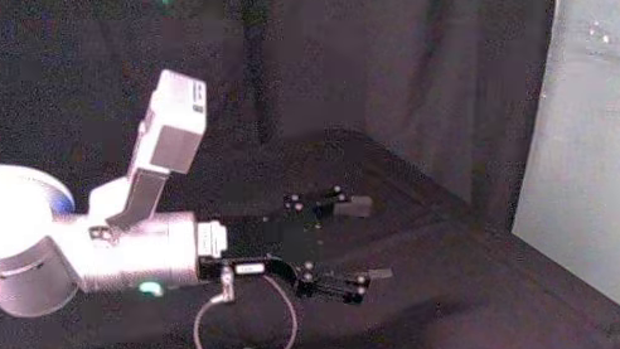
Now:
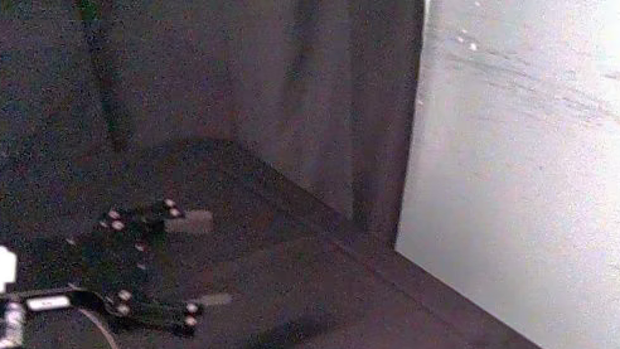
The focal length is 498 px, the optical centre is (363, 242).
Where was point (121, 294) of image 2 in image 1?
[306, 264]
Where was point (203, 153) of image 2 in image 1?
[337, 144]
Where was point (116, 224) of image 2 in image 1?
[297, 206]
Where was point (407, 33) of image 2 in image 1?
[536, 27]
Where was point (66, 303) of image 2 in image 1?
[262, 269]
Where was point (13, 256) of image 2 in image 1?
[224, 229]
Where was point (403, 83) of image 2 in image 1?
[529, 77]
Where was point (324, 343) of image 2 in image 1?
[461, 320]
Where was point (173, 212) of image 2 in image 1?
[340, 197]
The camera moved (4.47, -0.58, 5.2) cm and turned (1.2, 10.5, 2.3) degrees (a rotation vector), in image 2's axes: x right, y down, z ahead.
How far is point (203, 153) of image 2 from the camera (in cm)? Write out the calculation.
In image 1: (337, 144)
Lens distortion: small
Corrected for the turn = (337, 144) rotated by (-1.2, -10.5, -2.3) degrees = (240, 155)
Shift in x = 240 − 203 = 37 px
Pixels from centre = 240 − 363 = -123 px
Depth = (focal length × move right − pixels from centre × move ahead) / shift = (498 × 4.47 − (-123) × 5.2) / 37 = (2226.06 − (-639.6)) / 37 = 2865.66 / 37 = 77.5 cm
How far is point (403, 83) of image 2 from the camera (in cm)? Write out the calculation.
In image 1: (529, 77)
Lens distortion: small
Corrected for the turn = (529, 77) rotated by (-1.2, -10.5, -2.3) degrees = (426, 91)
Shift in x = 426 − 403 = 23 px
Pixels from centre = 426 − 363 = 63 px
Depth = (focal length × move right − pixels from centre × move ahead) / shift = (498 × 4.47 − 63 × 5.2) / 23 = (2226.06 − 327.6) / 23 = 1898.46 / 23 = 82.5 cm
